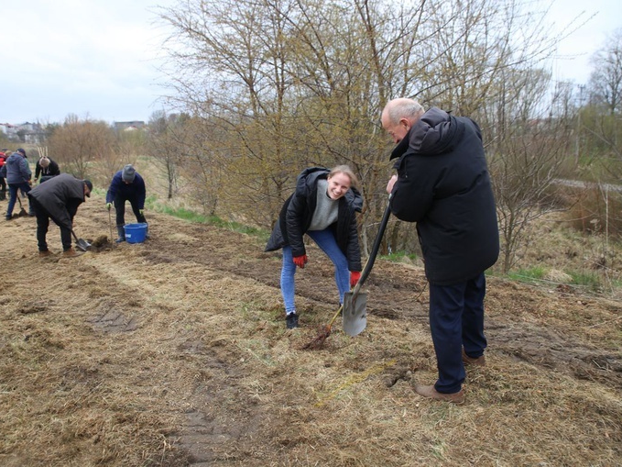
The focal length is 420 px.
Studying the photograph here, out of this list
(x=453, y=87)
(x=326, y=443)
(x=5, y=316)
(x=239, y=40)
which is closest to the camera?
(x=326, y=443)

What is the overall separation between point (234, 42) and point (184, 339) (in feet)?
18.8

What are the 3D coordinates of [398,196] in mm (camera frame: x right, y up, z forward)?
(533, 223, 2571)

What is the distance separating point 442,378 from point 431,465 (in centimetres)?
63

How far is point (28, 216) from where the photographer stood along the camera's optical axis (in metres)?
10.3

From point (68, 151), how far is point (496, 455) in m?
22.0

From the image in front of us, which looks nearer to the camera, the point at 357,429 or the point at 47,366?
the point at 357,429

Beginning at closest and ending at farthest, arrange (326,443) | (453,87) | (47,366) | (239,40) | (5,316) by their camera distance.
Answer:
(326,443) → (47,366) → (5,316) → (453,87) → (239,40)

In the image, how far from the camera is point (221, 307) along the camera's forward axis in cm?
457

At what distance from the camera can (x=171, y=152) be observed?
13.0m

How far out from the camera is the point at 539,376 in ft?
9.93

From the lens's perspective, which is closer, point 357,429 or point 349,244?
point 357,429

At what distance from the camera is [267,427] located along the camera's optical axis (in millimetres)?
2646

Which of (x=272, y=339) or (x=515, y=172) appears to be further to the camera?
(x=515, y=172)

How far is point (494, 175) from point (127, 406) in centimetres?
816

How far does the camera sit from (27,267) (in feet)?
20.2

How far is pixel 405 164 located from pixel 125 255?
5.63 meters

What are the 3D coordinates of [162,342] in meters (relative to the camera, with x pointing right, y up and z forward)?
(-1.36, -1.00, 3.80)

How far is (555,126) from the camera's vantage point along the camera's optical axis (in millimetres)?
8426

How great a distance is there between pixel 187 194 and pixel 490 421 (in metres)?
12.3

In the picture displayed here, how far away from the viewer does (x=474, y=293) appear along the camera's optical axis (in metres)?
2.89

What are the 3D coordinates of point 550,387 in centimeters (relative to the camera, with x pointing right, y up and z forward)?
(160, -103, 287)

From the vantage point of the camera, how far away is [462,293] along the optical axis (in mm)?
2640
